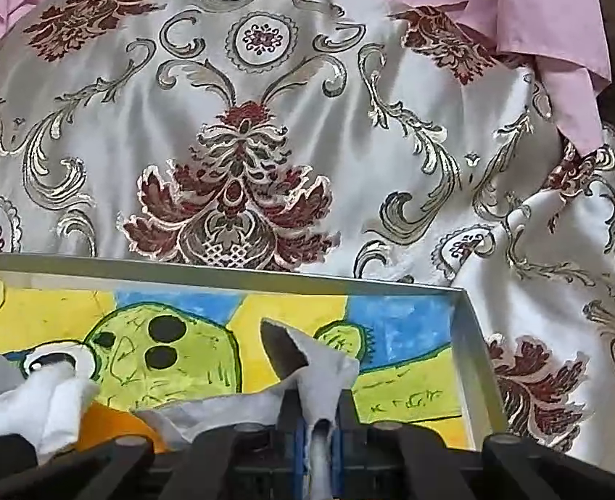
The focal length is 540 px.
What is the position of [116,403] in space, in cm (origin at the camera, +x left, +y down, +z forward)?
(10.6, 8.4, 27.8)

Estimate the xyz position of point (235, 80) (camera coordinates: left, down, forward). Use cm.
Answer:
(6.0, -14.2, 43.4)

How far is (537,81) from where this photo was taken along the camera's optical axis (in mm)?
506

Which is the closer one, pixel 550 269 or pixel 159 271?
pixel 159 271

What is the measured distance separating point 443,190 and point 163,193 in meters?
0.221

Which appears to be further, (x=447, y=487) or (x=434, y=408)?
(x=434, y=408)

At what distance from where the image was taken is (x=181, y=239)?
41.0cm

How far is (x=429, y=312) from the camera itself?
0.330 meters

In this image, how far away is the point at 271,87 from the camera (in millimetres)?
425

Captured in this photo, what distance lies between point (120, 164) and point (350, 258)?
7.67 inches

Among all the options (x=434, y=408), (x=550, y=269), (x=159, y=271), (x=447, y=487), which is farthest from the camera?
(x=550, y=269)

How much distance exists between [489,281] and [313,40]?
0.808ft

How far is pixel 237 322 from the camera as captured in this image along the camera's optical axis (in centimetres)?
32.7

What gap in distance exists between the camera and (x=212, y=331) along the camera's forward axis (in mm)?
323

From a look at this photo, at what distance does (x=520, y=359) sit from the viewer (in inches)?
12.68

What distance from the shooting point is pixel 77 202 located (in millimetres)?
381

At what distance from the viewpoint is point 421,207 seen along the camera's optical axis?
41.9cm

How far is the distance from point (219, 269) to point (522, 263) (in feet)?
0.763

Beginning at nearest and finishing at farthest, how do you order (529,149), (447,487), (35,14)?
(447,487) < (529,149) < (35,14)

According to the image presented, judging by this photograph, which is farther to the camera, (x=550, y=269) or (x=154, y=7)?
(x=154, y=7)

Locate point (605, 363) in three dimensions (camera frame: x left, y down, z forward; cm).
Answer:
(-18.4, 6.8, 29.0)

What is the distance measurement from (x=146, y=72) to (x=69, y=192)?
12.0 cm

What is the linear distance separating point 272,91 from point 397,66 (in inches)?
4.34
